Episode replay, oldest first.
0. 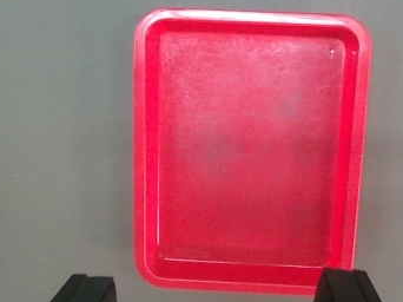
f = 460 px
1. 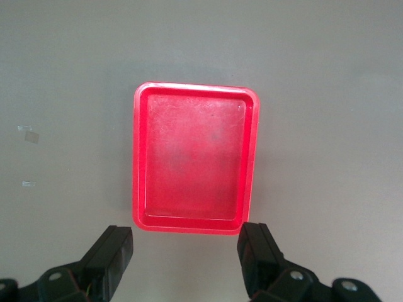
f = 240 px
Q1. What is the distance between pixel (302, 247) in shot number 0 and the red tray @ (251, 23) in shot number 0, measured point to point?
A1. 281 millimeters

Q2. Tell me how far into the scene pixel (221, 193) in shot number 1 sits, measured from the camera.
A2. 576 millimeters

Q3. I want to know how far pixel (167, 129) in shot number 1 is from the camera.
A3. 550 millimeters

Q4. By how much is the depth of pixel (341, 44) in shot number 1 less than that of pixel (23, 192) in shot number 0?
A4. 84 millimeters

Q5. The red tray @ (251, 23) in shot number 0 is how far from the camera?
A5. 509 millimeters

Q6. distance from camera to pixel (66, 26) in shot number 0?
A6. 556 millimeters

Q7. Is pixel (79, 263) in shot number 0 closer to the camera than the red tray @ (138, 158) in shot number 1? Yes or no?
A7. No

